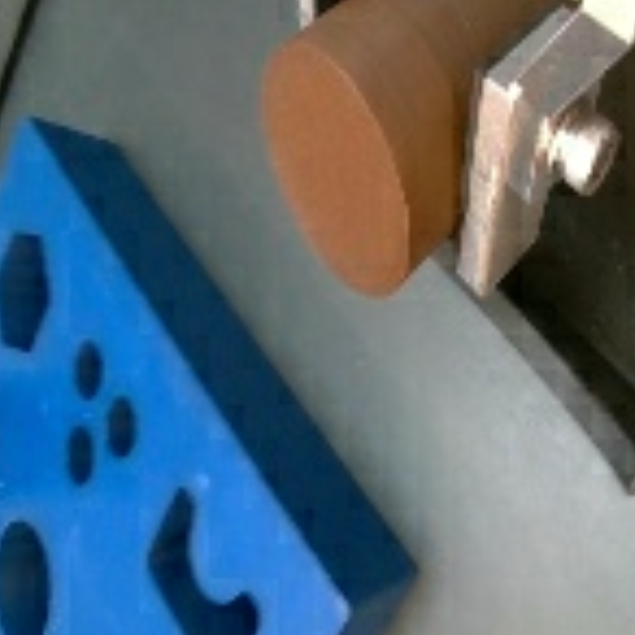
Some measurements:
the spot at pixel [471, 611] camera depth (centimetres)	24.1
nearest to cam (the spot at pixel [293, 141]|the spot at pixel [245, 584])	spot at pixel [293, 141]
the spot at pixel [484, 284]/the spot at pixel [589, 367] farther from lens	spot at pixel [589, 367]
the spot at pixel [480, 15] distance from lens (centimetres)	13.3
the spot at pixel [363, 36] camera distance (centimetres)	12.5
